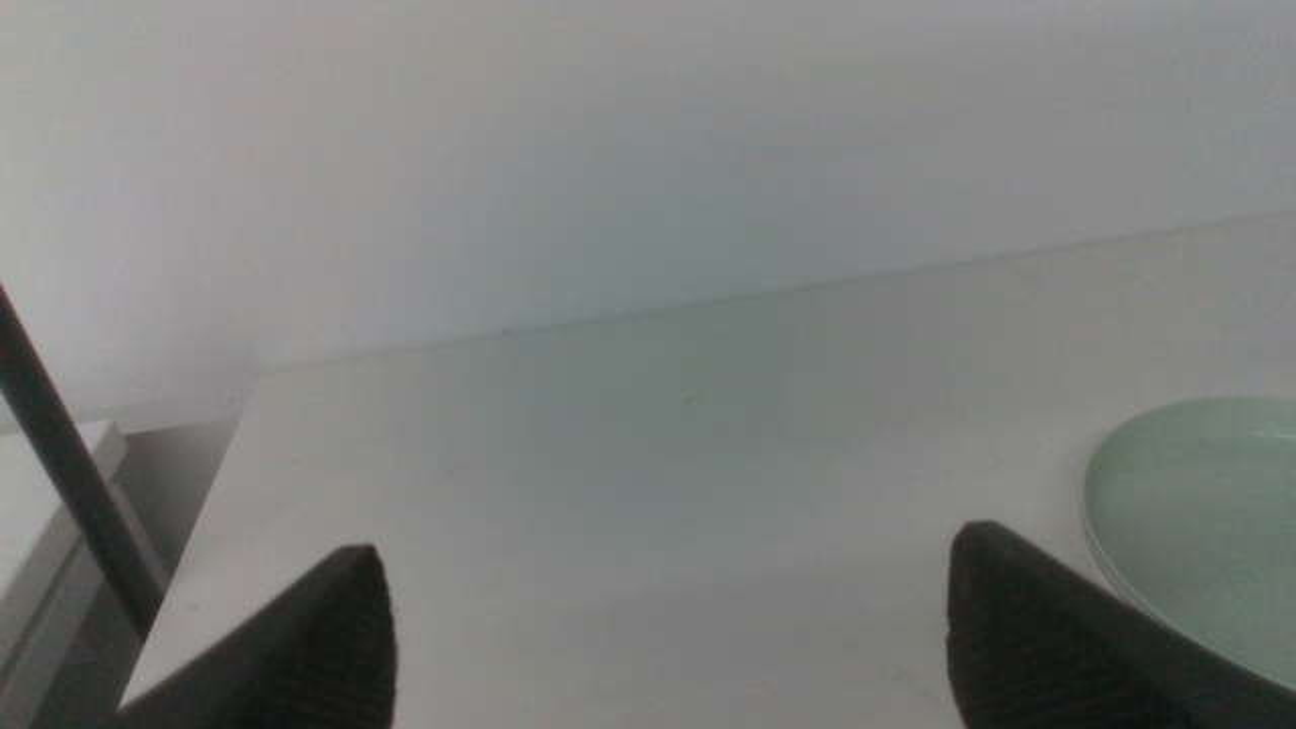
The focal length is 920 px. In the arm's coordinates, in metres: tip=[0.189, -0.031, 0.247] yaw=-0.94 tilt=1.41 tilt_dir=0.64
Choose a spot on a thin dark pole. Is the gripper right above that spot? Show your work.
Thin dark pole: pixel (73, 487)
Where the gripper would land: below the image
Error right in the image ≈ -0.266 m
Error up in the image ≈ 0.238 m
Image right, in the arm's axes = (cos(yaw), sin(yaw)) = (cos(-0.94), sin(-0.94)) = (0.590, -0.808)
Image up, in the arm's axes = (-sin(yaw), cos(yaw)) = (0.808, 0.590)
Move = error right * image right + error up * image up = -0.266 * (0.590, -0.808) + 0.238 * (0.808, 0.590) = (0.035, 0.355) m
Target = tip + move = (0.189, -0.031) + (0.035, 0.355) = (0.224, 0.324) m
Distance to move = sqrt(0.035^2 + 0.355^2) = 0.357 m
Lined up (within 0.02 m)? 0.357 >= 0.02, so no
